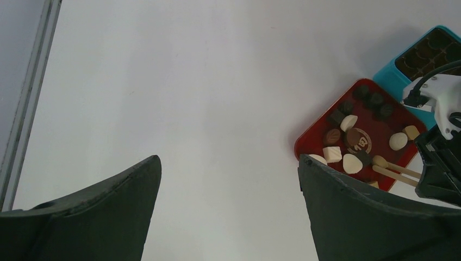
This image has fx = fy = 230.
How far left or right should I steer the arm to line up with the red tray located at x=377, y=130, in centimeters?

28.3 cm right

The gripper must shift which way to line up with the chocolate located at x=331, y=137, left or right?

right

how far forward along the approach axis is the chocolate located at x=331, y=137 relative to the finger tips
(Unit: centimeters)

approx. 17.5 cm

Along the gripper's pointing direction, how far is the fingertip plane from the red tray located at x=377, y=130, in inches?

approx. 8.0 in

